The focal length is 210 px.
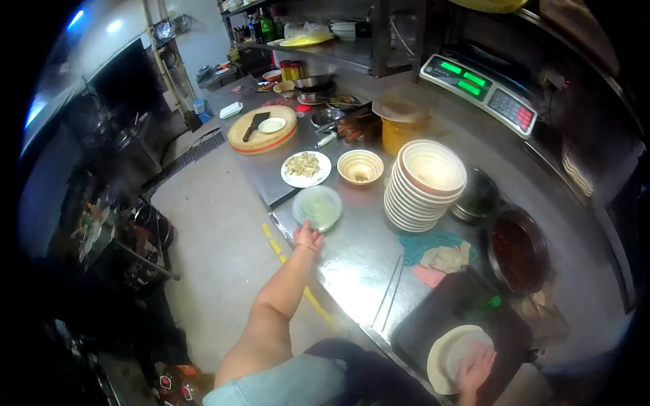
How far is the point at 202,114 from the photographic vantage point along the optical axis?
265.7 cm

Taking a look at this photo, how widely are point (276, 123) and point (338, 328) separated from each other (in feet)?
4.207

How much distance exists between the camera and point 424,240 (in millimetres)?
704

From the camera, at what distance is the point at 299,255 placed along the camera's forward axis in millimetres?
507

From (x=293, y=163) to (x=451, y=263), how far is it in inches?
29.53

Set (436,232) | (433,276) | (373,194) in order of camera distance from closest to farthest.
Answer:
1. (433,276)
2. (436,232)
3. (373,194)

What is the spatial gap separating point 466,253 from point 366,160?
1.810ft

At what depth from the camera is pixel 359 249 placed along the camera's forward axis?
71.0cm

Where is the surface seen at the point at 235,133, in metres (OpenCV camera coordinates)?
(-0.551, -0.374, 1.003)

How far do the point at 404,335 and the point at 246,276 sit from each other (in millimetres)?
1254

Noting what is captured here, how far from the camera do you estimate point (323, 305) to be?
1229 millimetres

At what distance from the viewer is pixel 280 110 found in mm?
1082

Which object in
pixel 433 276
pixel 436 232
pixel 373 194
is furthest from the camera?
pixel 373 194

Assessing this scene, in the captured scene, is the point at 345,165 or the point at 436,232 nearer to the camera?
the point at 436,232

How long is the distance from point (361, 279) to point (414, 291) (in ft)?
0.602

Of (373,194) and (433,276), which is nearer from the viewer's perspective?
(433,276)

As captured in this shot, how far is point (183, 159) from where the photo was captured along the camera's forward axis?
7.449 ft

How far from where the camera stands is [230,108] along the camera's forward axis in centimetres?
123.5

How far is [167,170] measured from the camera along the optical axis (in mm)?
2208

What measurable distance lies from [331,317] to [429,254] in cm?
86.5

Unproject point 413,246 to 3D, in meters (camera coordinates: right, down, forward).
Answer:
(0.276, 0.161, 0.694)

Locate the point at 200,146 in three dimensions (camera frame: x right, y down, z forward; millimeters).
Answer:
(-1919, -790, 2436)
